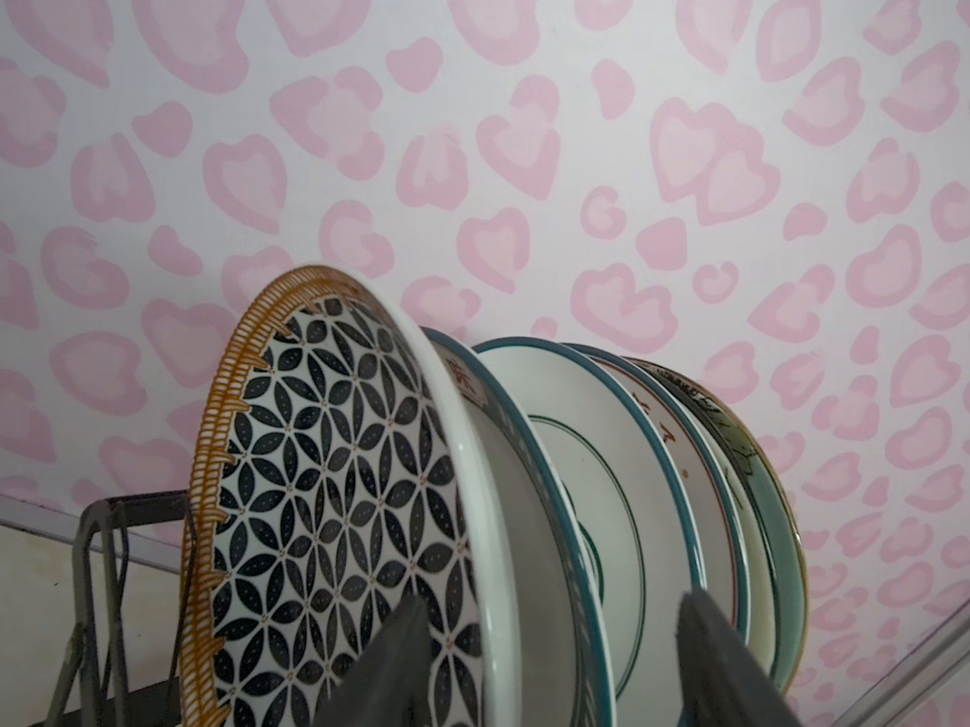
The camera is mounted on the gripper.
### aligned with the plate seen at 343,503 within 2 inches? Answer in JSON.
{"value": false}

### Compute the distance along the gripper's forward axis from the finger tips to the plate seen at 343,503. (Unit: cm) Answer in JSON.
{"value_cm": 8}

